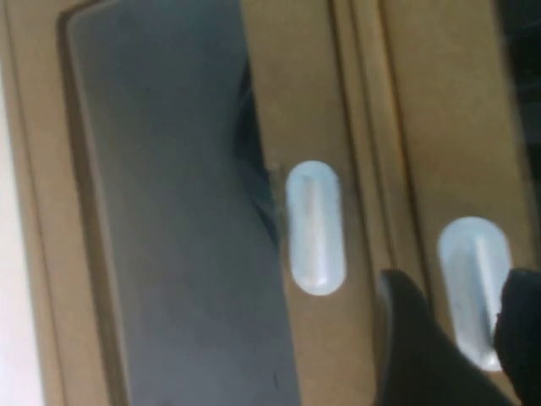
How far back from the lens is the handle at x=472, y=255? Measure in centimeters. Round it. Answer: approximately 13 centimeters
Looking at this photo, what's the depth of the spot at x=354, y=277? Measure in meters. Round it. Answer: approximately 0.14 meters
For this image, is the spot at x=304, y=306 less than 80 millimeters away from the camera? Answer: no
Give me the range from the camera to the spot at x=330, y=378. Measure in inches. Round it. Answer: approximately 6 inches
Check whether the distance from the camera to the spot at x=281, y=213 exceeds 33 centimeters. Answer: no
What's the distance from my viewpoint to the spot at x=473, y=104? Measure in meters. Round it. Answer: approximately 0.13 meters
